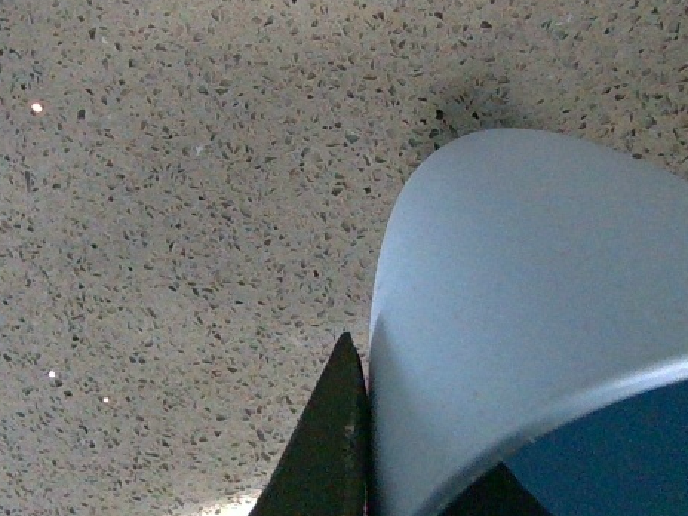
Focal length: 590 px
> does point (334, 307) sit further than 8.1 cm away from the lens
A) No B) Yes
B
